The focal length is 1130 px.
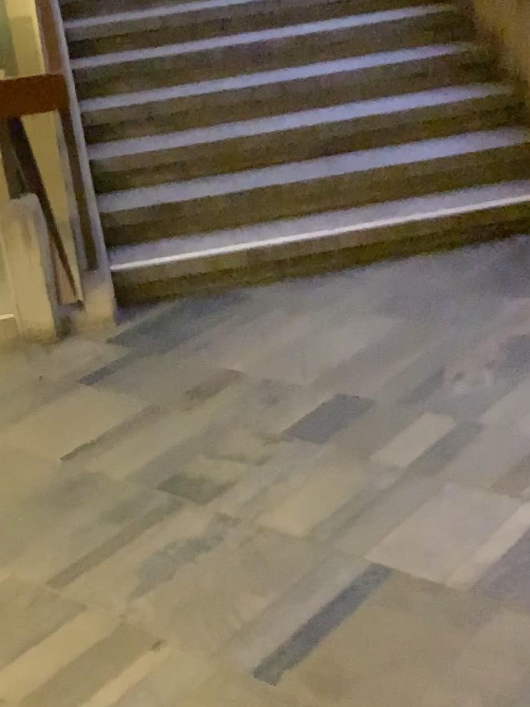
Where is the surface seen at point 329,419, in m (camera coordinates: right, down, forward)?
(0.18, 0.19, 3.25)

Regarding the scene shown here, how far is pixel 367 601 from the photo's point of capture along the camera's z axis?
2423mm

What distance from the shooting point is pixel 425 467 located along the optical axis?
293 cm

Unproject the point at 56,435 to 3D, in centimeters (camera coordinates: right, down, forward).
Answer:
(-62, 24, 334)

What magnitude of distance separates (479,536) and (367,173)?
2.45 meters

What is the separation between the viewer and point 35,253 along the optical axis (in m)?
4.09

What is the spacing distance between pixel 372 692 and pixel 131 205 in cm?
290

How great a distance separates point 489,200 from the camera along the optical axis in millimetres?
4604

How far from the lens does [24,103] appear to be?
390cm

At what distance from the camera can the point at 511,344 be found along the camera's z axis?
3.60 meters

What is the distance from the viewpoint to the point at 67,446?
3.26 meters

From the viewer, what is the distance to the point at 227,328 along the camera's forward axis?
13.2 feet

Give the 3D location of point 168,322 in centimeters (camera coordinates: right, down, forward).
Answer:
(-36, -11, 415)

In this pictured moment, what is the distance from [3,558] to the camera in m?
2.73
